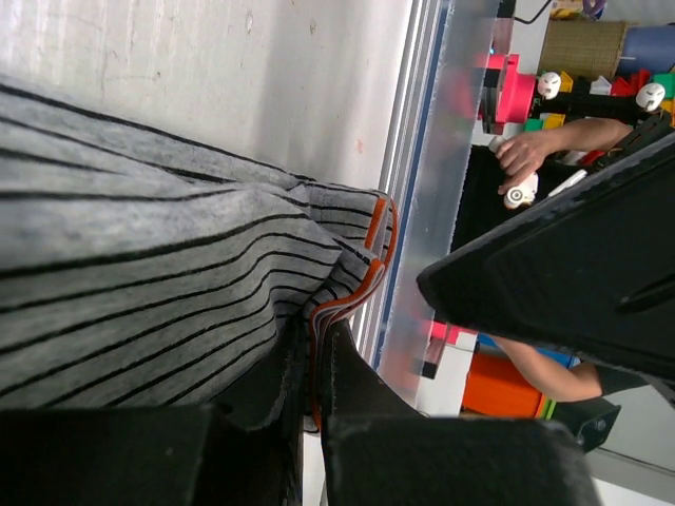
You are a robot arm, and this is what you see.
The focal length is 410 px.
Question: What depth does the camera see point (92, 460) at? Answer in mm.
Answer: 32

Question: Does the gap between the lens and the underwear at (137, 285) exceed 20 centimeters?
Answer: nope

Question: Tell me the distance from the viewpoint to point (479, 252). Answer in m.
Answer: 0.093

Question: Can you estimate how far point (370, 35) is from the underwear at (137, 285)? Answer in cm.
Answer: 15.0

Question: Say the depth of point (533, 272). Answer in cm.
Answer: 9.0

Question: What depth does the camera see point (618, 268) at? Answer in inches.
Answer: 3.4

